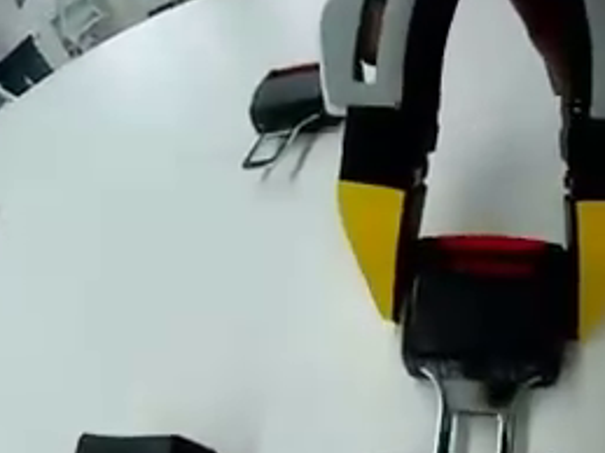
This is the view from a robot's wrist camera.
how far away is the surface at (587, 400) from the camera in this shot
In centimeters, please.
Around 12.2 cm
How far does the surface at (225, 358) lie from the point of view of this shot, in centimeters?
Around 18.2 cm
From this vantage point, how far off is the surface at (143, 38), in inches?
Around 23.1 in
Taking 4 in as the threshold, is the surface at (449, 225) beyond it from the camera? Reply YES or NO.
YES
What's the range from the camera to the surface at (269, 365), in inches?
Around 6.8 in
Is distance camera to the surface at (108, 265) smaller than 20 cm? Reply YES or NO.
NO
